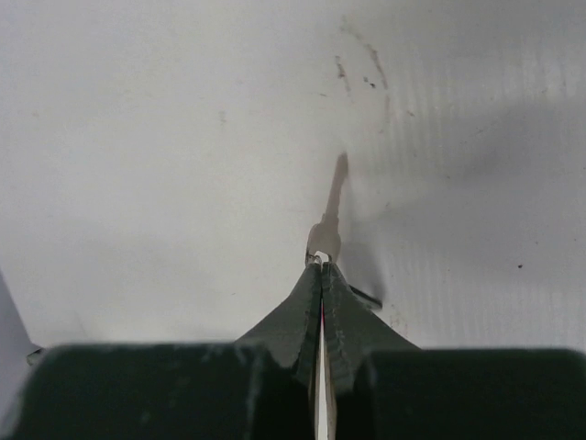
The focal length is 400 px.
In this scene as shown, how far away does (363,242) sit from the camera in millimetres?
185

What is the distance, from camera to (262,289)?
0.793ft

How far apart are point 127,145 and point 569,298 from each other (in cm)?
27.3

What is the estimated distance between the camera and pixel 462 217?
5.96 inches

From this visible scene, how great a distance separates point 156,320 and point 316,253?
19.8 cm

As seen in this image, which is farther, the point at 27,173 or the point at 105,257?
the point at 27,173

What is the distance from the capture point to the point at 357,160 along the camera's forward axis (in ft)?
0.569

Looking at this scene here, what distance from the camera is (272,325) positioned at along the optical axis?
8.8cm

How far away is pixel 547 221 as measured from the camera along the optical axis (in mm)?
133

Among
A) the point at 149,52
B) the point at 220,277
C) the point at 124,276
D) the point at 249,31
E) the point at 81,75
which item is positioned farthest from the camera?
the point at 124,276

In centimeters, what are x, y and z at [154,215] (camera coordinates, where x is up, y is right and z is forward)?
(0.3, -9.8, 29.0)

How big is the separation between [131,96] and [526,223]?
240mm

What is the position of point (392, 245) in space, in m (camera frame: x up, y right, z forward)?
(-0.012, 0.045, 0.176)

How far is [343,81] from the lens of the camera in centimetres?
16.6

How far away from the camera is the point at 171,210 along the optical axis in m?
0.276

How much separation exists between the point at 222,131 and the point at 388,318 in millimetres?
132

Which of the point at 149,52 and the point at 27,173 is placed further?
the point at 27,173

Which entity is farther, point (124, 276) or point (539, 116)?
point (124, 276)

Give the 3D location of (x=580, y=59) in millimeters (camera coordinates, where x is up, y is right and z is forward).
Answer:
(49, 88, 113)

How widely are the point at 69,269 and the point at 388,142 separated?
0.383m

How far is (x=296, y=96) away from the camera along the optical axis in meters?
0.184

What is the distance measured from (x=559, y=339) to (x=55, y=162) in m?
0.394

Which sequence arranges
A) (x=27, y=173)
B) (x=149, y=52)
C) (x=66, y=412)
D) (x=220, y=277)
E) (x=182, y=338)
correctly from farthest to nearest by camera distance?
(x=27, y=173)
(x=182, y=338)
(x=220, y=277)
(x=149, y=52)
(x=66, y=412)
